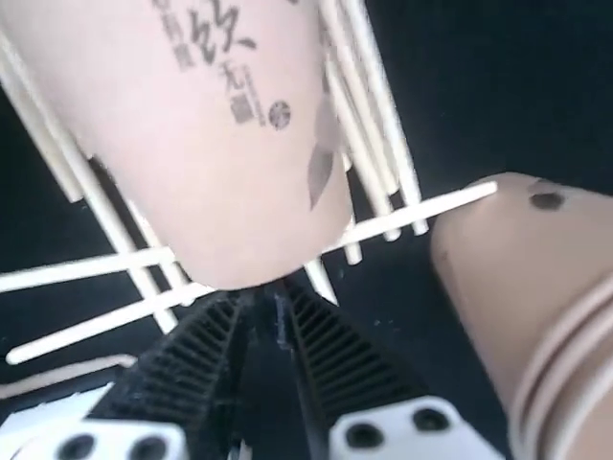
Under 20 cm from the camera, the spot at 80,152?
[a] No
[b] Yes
b

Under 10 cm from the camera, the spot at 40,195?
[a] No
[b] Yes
a

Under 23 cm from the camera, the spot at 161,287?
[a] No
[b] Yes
b

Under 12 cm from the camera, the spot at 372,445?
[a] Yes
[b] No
a

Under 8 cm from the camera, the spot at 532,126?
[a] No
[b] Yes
a

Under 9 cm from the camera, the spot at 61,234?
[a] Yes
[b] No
b

